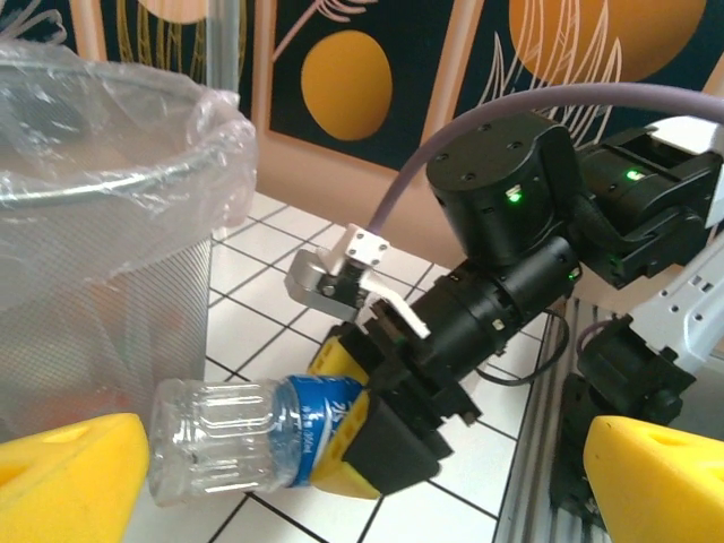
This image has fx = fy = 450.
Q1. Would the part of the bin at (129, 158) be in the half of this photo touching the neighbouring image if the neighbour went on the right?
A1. no

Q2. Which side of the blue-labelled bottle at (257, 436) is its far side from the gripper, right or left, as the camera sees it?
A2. left

